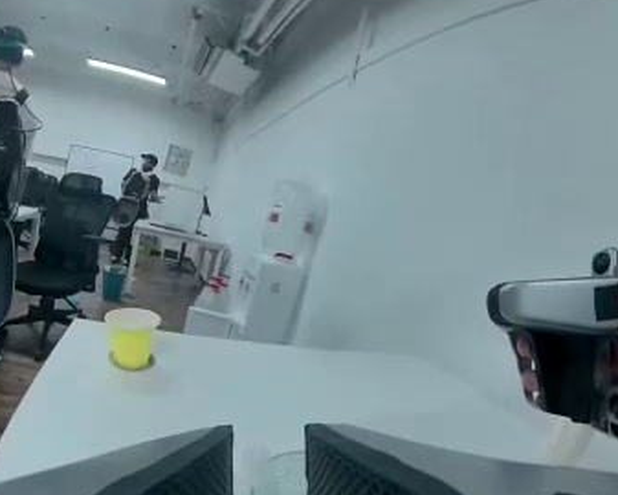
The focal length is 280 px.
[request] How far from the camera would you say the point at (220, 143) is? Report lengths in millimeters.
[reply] 5089 mm
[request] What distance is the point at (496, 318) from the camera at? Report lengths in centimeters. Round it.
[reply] 15 cm
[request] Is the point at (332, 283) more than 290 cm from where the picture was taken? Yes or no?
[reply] No
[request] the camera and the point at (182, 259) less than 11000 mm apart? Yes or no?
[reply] Yes
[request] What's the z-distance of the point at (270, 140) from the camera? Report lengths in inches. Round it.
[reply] 106 in
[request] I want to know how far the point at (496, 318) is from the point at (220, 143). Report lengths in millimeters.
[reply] 5633 mm
